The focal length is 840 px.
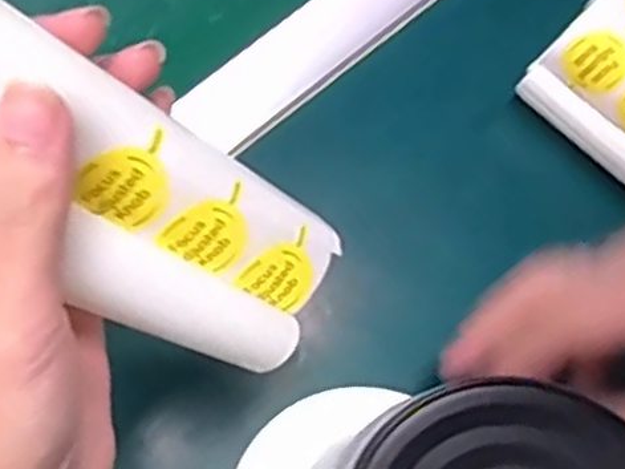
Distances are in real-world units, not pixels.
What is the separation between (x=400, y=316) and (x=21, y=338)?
0.843 feet

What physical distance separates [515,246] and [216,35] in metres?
0.18

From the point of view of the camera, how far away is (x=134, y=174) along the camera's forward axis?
0.681 ft

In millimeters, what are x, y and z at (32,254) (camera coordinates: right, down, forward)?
(-62, 4, 177)

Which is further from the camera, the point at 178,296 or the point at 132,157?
the point at 178,296

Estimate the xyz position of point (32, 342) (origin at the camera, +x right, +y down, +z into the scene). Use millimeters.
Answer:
(-64, 24, 182)

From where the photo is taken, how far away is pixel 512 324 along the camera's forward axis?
0.34 meters

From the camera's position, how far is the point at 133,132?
20.5cm

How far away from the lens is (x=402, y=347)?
0.41 metres

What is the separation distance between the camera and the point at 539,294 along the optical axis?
0.34 m

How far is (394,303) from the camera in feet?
1.37

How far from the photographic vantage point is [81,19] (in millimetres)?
200

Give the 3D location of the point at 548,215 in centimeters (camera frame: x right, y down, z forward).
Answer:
(10.9, -0.8, 43.1)

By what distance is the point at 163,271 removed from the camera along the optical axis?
23.2 centimetres

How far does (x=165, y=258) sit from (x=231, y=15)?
0.843 ft

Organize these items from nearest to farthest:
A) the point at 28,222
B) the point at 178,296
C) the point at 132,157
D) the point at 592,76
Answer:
the point at 28,222 → the point at 132,157 → the point at 178,296 → the point at 592,76

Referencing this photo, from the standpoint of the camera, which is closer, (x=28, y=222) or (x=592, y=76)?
(x=28, y=222)

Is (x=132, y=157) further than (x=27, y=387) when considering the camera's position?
Yes

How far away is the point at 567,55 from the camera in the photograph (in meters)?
0.42

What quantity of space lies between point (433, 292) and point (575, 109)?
10.6 cm

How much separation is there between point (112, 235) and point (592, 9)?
28.1 cm

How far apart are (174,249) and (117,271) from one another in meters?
0.02

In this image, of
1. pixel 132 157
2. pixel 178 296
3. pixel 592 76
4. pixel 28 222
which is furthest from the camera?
pixel 592 76
